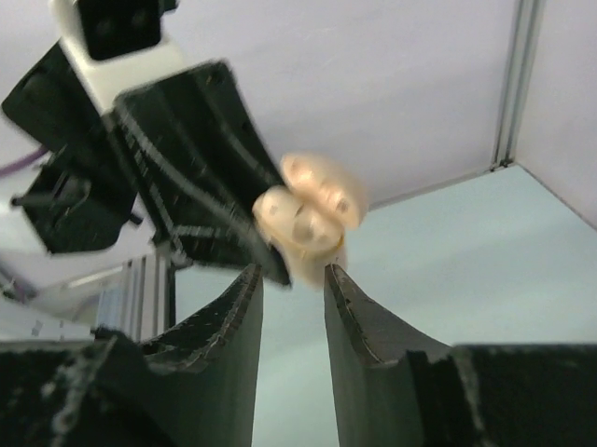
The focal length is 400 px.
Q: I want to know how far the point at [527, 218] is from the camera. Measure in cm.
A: About 69.2 centimetres
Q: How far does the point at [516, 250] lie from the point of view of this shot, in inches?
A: About 25.5 inches
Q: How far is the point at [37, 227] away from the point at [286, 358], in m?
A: About 0.395 metres
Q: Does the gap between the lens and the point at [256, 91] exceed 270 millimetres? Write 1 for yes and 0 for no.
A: 1
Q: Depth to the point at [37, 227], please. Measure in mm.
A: About 307 millimetres
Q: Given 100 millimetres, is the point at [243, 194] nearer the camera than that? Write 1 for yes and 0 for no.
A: 0
